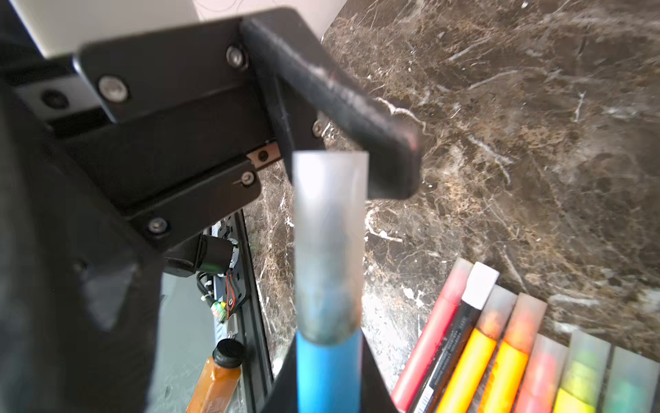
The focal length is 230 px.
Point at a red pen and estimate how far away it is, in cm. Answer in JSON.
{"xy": [411, 377], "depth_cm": 19.5}
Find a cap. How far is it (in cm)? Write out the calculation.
Location: (528, 313)
Edge pixels: (515, 348), (533, 297)
Size in pixels = √((533 - 515)² + (348 - 297)²) = 54 px
Real size ≈ 3.6 cm
Distance = focal length × real size / size in pixels = 230 × 3.6 / 54 = 15.3 cm
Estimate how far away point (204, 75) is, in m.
0.081
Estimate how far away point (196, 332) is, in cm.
47.2
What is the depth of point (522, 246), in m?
0.182
